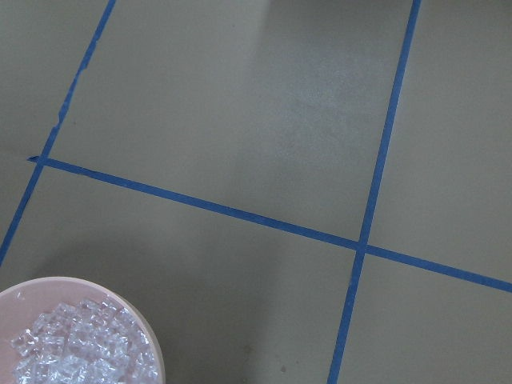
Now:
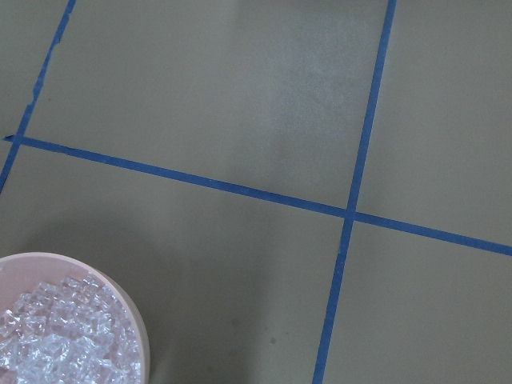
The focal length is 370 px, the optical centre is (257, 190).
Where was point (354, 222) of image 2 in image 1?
[366, 254]
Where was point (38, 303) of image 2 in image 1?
[57, 324]
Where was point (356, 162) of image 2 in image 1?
[369, 195]
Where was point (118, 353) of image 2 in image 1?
[133, 376]
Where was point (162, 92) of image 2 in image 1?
[183, 120]
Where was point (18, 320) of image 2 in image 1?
[36, 340]
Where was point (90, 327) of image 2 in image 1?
[107, 350]
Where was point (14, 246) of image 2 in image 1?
[34, 265]
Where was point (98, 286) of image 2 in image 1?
[116, 309]
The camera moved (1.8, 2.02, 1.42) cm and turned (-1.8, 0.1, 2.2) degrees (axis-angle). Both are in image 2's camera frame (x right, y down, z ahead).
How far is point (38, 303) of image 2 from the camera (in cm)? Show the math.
Match in image 1: (57, 324)
Lens distortion: small
With the camera's turn undone = (57, 324) rotated by (1.8, -0.1, -2.2) degrees = (63, 319)
Parallax in x = 63 - 38 = 25 px
Pixels from centre = 63 - 257 = -194 px
Depth = (focal length * move right - pixels from centre * move ahead) / parallax = (370 * 1.8 - (-194) * 1.42) / 25 = (666 - (-275.48)) / 25 = 941.48 / 25 = 37.7 cm
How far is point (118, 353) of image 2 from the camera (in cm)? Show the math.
Match in image 1: (133, 376)
Lens distortion: small
With the camera's turn undone = (133, 376) rotated by (1.8, -0.1, -2.2) degrees = (141, 366)
Parallax in x = 141 - 118 = 23 px
Pixels from centre = 141 - 257 = -116 px
Depth = (focal length * move right - pixels from centre * move ahead) / parallax = (370 * 1.8 - (-116) * 1.42) / 23 = (666 - (-164.72)) / 23 = 830.72 / 23 = 36.1 cm
